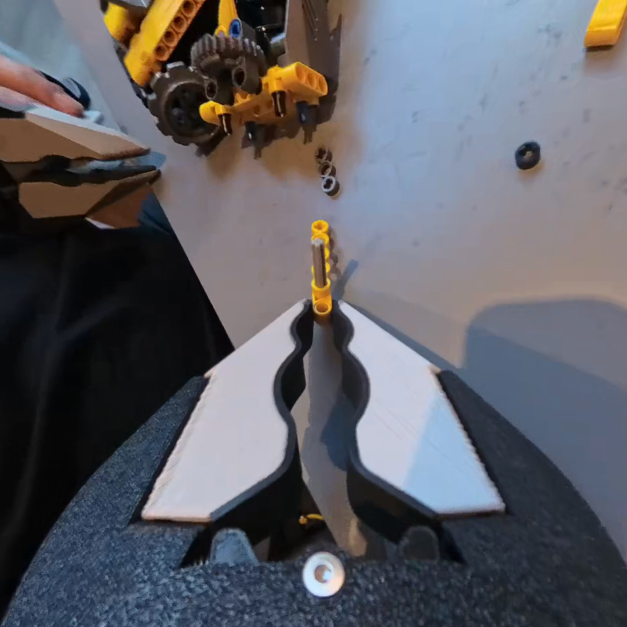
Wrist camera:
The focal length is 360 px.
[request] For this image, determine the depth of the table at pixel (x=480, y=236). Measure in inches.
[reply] ~5.0 inches
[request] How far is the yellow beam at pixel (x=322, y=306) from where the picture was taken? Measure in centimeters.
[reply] ~14.1 centimeters
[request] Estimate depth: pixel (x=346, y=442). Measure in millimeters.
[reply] ~142 millimeters
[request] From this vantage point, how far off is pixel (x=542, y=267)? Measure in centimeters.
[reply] ~11.5 centimeters
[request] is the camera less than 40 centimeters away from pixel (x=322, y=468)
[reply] yes
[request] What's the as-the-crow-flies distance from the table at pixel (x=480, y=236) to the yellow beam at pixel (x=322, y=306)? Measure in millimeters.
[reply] ~61 millimeters
